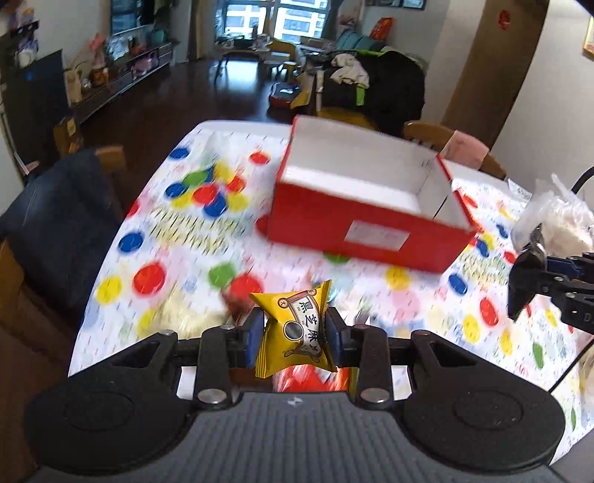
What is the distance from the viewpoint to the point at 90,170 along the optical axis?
1.411ft

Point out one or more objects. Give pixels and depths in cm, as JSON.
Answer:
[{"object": "balloon-print tablecloth", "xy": [178, 237], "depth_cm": 36.6}]

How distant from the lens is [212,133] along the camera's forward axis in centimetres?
54.9

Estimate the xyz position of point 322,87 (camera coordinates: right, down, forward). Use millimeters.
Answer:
(200, -1132, 1723)

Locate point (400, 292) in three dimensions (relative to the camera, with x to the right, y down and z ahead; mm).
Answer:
(148, 62, 365)

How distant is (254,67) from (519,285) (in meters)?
4.39

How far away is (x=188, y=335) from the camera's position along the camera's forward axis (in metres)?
0.24

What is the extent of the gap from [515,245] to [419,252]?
0.35 m

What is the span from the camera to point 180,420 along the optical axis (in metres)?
0.05

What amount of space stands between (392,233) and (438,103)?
2.22 meters

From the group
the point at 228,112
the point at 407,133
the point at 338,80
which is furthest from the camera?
the point at 228,112

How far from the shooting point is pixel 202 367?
73 mm

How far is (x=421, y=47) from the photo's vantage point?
170.9 centimetres

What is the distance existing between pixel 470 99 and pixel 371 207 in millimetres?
2409

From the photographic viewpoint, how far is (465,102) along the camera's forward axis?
5.990ft

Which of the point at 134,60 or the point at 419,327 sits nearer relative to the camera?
the point at 419,327

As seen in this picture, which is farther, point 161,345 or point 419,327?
point 419,327

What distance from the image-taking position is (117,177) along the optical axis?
1.738 ft
